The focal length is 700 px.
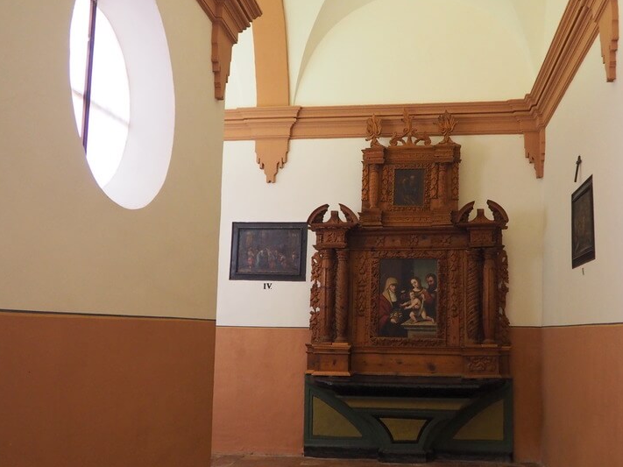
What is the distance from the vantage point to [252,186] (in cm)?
872

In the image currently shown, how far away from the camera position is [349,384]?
7.46 m

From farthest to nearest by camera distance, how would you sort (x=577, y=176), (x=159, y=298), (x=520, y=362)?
1. (x=520, y=362)
2. (x=577, y=176)
3. (x=159, y=298)

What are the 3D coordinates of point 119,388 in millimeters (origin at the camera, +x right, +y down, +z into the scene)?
(-1053, 855, 3934)

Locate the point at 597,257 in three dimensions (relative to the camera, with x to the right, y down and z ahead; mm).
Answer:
(2208, 183, 5249)

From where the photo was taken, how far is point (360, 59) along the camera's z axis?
8.87 meters

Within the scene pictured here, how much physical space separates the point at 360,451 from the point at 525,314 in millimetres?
2450

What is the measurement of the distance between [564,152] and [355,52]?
3.28 metres

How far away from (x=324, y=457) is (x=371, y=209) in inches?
114

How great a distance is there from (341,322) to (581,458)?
306 centimetres

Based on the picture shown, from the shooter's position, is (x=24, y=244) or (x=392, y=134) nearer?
(x=24, y=244)

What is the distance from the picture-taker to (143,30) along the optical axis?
182 inches

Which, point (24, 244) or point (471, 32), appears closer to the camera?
point (24, 244)

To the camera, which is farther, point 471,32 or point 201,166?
point 471,32

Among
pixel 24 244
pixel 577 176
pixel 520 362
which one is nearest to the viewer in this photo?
pixel 24 244

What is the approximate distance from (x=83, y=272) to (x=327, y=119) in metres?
5.48

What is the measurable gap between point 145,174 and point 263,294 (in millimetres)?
3987

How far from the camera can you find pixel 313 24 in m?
8.61

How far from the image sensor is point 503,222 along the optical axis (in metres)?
7.62

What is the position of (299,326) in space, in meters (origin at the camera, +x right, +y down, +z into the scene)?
(-0.14, 1.11, 8.33)

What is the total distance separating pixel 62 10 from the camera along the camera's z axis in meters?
3.37

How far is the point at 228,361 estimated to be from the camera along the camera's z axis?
8.41 meters

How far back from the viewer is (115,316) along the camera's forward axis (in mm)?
3924
